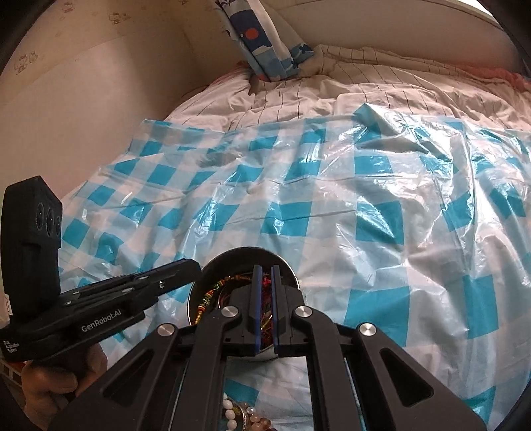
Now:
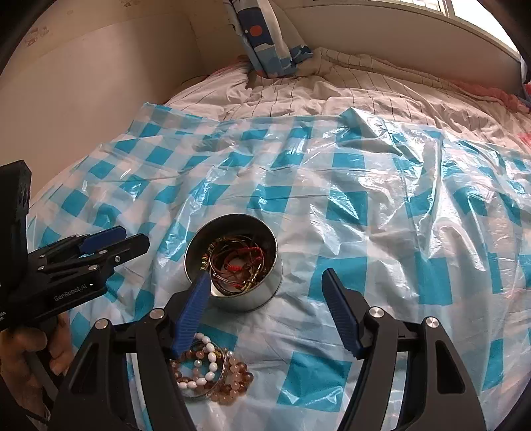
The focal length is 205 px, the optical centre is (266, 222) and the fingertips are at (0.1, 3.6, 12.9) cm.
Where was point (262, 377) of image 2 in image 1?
out of view
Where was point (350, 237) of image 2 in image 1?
[387, 261]
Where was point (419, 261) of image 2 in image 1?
[468, 286]
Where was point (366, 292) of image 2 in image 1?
[409, 331]
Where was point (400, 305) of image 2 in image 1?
[447, 343]
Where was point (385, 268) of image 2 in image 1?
[430, 298]
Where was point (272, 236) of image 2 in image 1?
[289, 269]
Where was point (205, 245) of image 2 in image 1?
[213, 285]
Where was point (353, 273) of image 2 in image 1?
[394, 309]
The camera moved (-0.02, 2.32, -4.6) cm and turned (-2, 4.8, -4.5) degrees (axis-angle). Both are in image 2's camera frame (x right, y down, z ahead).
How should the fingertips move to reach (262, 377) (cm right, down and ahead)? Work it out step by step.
In image 1: out of view, so can't triangulate
Estimated depth ≈ 14.8 cm
Right of the camera ≈ -0.4 cm
Down from the camera ≈ 14.2 cm
Offset = (right, down, depth) - fingertips = (-0.4, 14.2, 14.8) - (0.1, 3.6, 12.9) = (-0.5, 10.6, 1.9) cm
If I closed now, would that point be between the fingertips? no
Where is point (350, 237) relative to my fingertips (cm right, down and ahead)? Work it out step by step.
In image 1: (387, 261)
Lens distortion: too large to triangulate
Estimated depth ≈ 22.9 cm
Right of the camera ≈ 10.1 cm
Down from the camera ≈ 1.8 cm
Offset = (right, down, depth) - fingertips = (10.1, 1.8, 22.9) - (0.1, 3.6, 12.9) = (10.0, -1.8, 10.0) cm
If I closed now, would that point be between the fingertips? no
